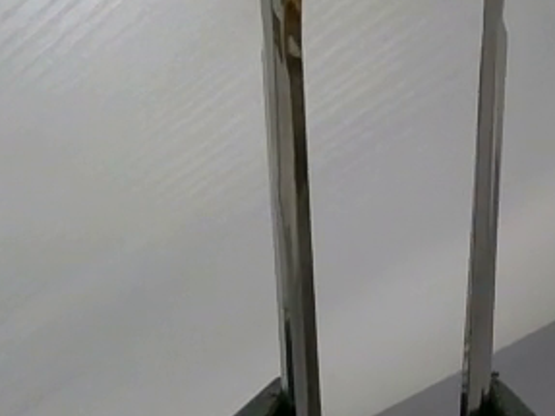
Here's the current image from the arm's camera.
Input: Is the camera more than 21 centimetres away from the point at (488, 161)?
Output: yes
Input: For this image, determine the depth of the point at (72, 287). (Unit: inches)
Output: Around 12.5 inches.
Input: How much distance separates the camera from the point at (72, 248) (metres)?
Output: Around 0.304 metres.
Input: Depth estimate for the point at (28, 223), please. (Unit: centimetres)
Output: I'd estimate 29.4 centimetres.
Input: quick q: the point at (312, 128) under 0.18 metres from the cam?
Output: no
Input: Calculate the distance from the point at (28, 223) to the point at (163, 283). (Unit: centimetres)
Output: Just about 5.7 centimetres.
